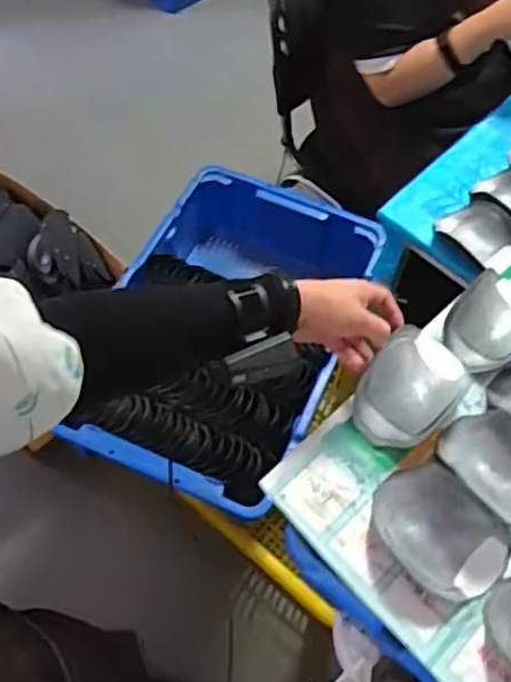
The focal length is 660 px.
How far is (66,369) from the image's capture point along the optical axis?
415mm

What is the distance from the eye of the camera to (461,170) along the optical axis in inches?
46.05

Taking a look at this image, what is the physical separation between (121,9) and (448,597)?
2.620m

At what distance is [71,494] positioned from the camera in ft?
5.350

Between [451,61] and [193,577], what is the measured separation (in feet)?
4.114

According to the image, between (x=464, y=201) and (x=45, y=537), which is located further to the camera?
(x=45, y=537)

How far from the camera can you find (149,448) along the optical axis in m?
1.136

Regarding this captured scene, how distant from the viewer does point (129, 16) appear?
103.51 inches

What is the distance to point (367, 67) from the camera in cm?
129.4

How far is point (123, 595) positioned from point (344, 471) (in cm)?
106.3

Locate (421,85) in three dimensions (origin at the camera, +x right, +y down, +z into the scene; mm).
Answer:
(321, -495, 1280)

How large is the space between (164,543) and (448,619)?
1.064m

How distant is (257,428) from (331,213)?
517 mm

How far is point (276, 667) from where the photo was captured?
1.470m

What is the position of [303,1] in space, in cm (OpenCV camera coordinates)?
(10.3, -72.3, 142.1)

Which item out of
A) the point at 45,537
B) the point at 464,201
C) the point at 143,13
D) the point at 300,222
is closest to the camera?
the point at 464,201

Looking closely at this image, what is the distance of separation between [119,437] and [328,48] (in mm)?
935

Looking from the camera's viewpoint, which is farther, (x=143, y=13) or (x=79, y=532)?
(x=143, y=13)

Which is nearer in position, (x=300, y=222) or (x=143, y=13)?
(x=300, y=222)

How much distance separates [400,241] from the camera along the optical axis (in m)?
1.147

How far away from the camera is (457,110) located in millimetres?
1498

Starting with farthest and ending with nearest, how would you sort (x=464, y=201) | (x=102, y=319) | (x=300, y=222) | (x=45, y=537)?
(x=45, y=537)
(x=300, y=222)
(x=464, y=201)
(x=102, y=319)

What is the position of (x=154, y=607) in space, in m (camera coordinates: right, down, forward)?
(-0.239, 0.632, 1.569)
